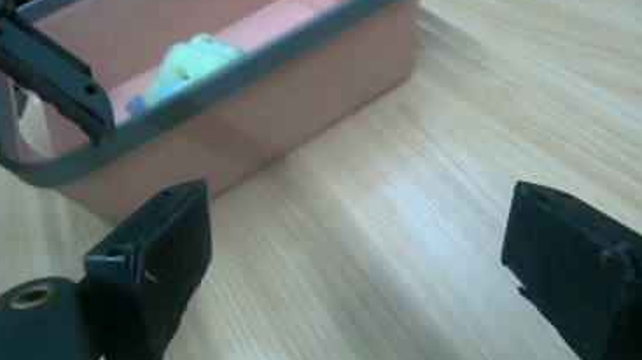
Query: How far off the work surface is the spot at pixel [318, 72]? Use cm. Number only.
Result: 5.2
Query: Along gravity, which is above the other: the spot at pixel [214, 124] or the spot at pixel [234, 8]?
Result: spot at pixel [214, 124]
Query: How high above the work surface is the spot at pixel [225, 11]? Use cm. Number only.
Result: 1.6
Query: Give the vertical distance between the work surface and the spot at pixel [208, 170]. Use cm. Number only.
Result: 2.8
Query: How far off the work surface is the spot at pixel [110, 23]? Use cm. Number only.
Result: 5.1
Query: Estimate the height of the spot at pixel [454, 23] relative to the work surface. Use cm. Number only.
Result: 0.0
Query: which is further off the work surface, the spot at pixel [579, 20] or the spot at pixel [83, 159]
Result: spot at pixel [83, 159]
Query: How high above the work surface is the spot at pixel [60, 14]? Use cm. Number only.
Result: 7.2
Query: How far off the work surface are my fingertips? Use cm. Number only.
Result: 10.1
